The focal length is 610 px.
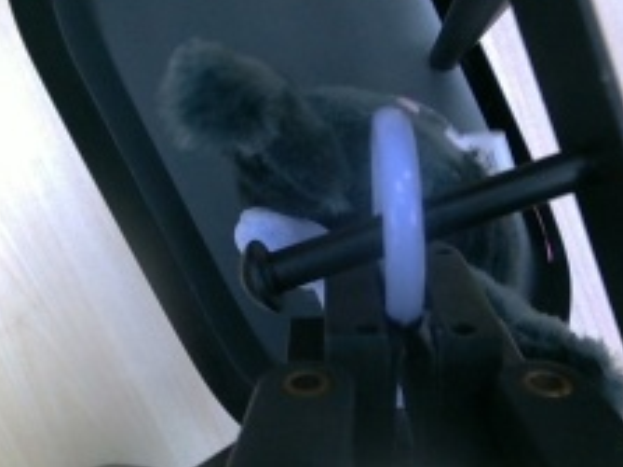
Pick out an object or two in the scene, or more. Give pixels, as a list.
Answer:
- plush toy [303,152]
- white ring [395,213]

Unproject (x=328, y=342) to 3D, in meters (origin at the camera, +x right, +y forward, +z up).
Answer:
(0.002, 0.079, -0.014)

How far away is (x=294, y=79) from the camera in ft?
0.826

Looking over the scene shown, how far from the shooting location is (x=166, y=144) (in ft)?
0.870

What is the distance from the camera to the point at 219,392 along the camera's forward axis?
283 millimetres

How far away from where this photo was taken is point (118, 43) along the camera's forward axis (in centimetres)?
26.0

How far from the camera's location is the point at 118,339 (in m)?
0.286

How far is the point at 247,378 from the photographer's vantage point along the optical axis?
279 mm

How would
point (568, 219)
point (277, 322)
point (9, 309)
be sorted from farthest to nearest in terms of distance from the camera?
point (9, 309), point (277, 322), point (568, 219)

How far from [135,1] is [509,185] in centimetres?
21.9

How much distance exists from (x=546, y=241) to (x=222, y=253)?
13.8 centimetres

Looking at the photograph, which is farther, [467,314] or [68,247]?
[68,247]

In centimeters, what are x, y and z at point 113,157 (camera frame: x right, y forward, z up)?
(-8.6, 26.9, 3.3)

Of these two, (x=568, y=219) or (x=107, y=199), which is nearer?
(x=568, y=219)

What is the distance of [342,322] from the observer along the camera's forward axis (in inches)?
3.22

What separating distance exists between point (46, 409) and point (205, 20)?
0.654ft

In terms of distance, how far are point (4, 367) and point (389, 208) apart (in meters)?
0.276

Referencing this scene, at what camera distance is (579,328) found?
0.832 ft
